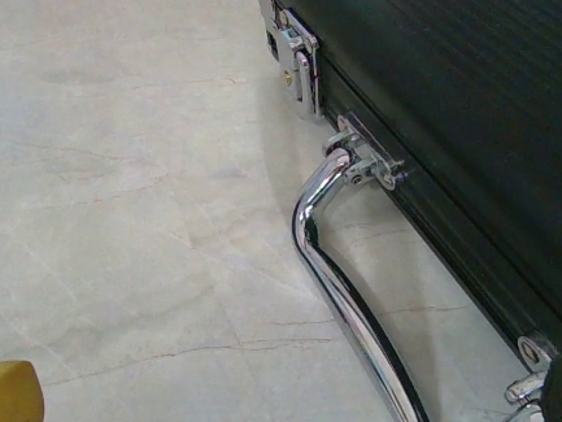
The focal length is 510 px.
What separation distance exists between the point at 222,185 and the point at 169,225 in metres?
0.027

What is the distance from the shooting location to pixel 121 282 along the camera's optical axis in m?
0.187

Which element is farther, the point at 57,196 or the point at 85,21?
the point at 85,21

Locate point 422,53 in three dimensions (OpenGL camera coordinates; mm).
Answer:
(40, 44, -141)

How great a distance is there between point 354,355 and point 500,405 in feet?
0.142

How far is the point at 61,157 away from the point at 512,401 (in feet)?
0.660

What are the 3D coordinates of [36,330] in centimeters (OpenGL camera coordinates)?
(-8.6, -4.2, -18.0)

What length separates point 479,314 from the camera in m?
0.162

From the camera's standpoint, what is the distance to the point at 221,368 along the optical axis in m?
0.164

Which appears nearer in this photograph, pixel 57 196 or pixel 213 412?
pixel 213 412

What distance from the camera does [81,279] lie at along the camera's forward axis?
0.190 metres

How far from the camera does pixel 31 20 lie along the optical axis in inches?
12.05

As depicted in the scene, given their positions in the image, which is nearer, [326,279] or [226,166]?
[326,279]

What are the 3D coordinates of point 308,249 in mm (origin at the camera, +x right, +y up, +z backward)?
(10, -14, -180)

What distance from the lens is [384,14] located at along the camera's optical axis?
15.4 cm

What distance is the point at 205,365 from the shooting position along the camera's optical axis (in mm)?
165

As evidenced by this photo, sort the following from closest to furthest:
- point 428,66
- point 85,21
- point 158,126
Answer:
point 428,66
point 158,126
point 85,21

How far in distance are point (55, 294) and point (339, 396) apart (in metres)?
0.109

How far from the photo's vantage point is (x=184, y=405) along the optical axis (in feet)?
0.519

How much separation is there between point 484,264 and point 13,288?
0.540ft

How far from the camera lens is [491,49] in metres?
0.138

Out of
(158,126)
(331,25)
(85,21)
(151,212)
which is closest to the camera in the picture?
(331,25)

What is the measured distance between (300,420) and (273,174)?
0.096 metres
